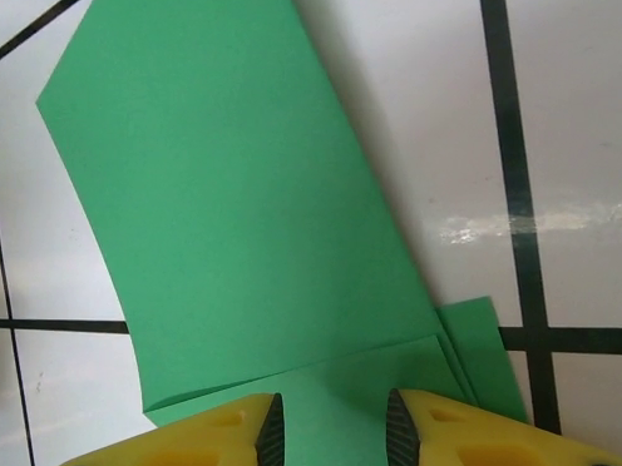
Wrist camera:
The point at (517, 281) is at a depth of 3 in.
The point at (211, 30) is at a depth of 4 in.
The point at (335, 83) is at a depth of 4 in.
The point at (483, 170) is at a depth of 3 in.
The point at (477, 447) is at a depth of 3 in.
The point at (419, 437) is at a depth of 3 in.
